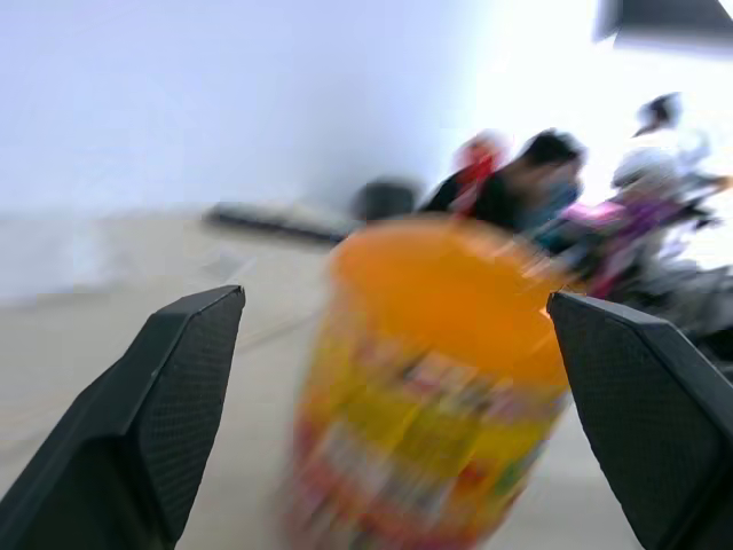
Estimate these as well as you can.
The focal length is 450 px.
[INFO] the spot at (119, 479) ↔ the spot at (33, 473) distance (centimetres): 1.0
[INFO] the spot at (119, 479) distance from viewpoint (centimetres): 5.8
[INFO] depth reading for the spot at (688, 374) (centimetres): 6.4
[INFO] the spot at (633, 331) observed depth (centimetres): 7.2
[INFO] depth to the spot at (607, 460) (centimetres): 7.8
